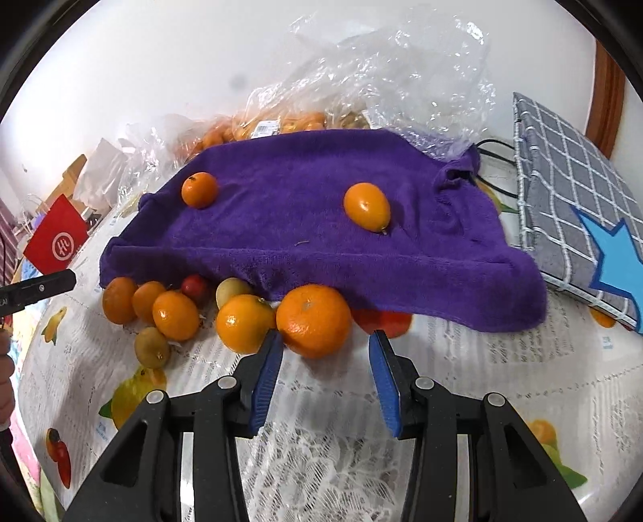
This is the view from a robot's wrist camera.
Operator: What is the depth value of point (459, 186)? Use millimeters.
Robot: Around 170 mm
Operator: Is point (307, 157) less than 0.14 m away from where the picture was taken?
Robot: Nope
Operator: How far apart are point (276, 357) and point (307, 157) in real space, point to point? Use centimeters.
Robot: Around 25.0 cm
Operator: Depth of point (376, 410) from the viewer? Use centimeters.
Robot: Around 10.9 cm
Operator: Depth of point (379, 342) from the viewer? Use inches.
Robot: Around 3.6 in
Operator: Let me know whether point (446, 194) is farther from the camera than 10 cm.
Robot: Yep
